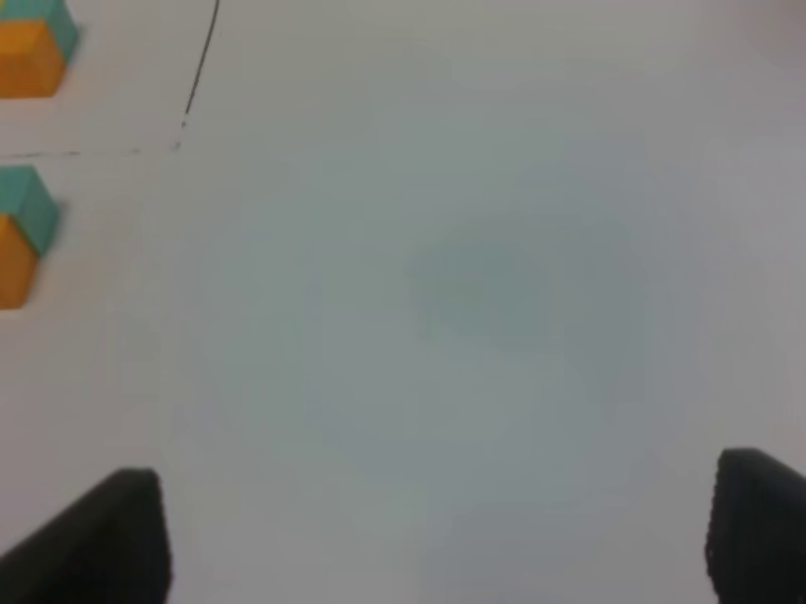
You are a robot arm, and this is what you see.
- Lateral offset direction of the teal cube at 27,200 relative to the TCP: left or right? Reply in plain English.
- Looks like left.
- Please say distance from gripper finger tip until the orange block at 18,257. [cm] Reply in plain English.
- 35.3 cm.
- How far is it, along the gripper's heading, from the fingertips to the teal cube at 27,200 in cm? Reply in plain English.
- Approximately 30.8 cm.
